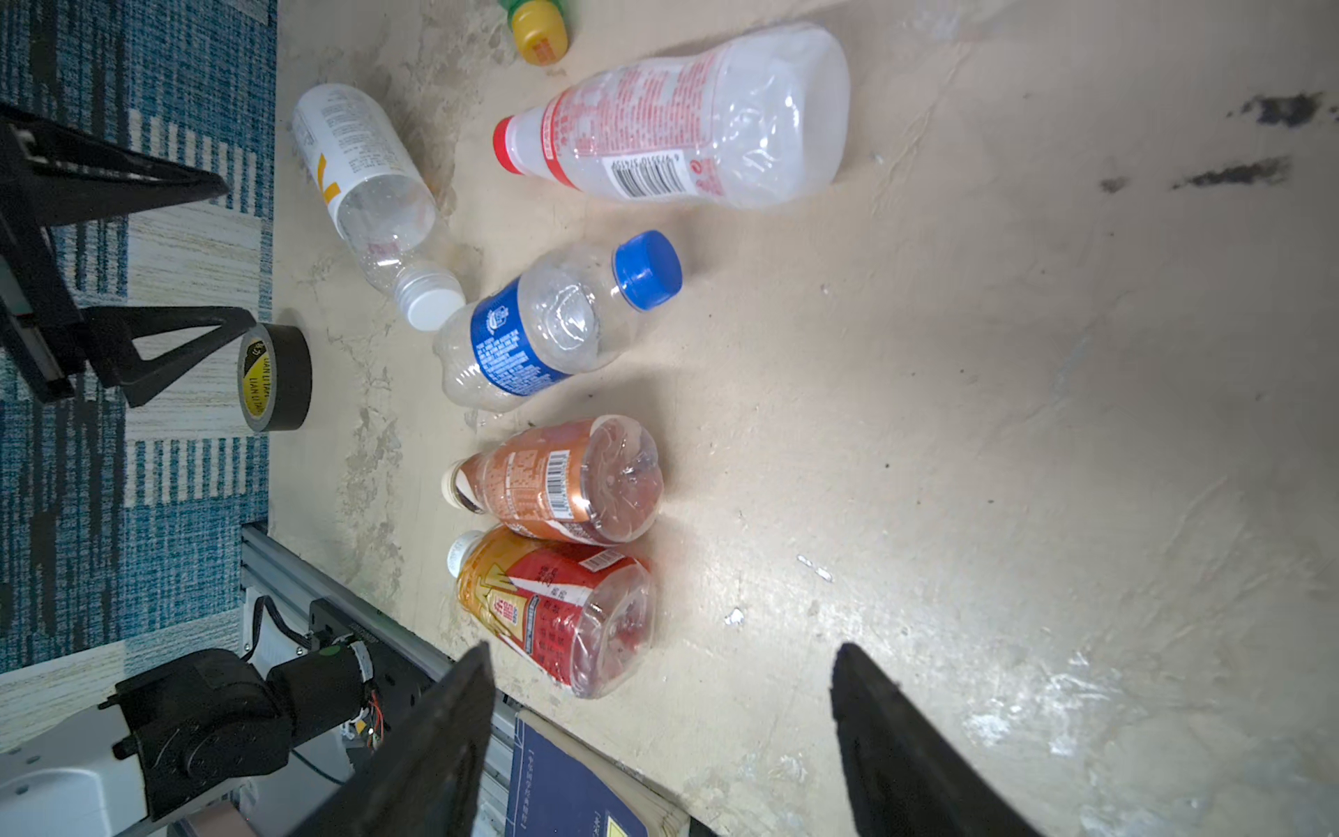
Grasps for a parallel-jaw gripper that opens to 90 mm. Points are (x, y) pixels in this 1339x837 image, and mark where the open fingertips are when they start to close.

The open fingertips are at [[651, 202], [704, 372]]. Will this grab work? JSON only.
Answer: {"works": false, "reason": "off_balance"}

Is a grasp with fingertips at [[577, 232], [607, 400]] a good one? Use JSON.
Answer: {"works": true}

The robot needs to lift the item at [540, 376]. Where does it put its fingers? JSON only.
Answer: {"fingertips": [[563, 240], [609, 397]]}

